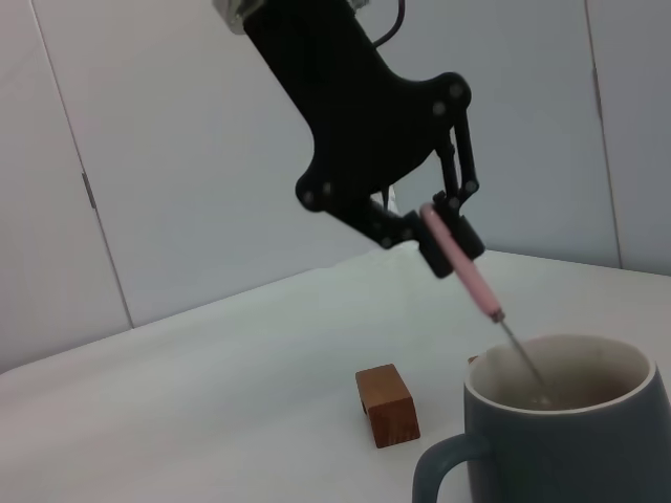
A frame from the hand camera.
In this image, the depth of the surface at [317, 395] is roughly 52.7 centimeters.
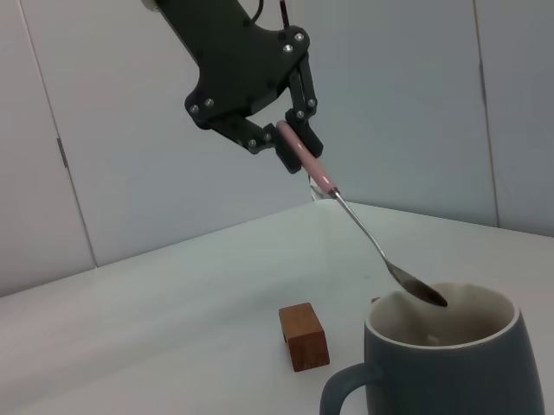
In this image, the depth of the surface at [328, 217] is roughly 90.1 centimeters.
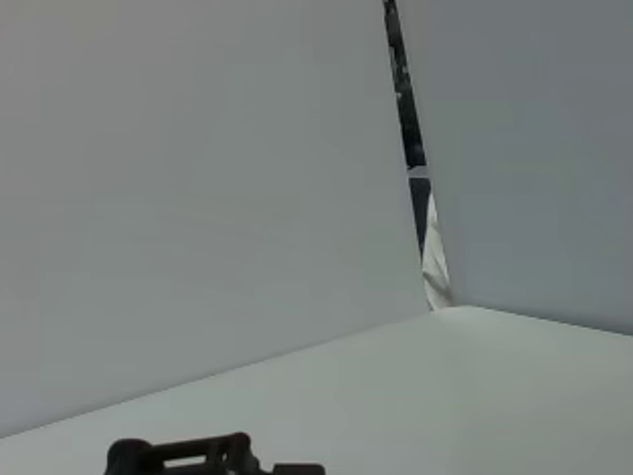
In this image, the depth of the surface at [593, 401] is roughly 72.5 centimeters.
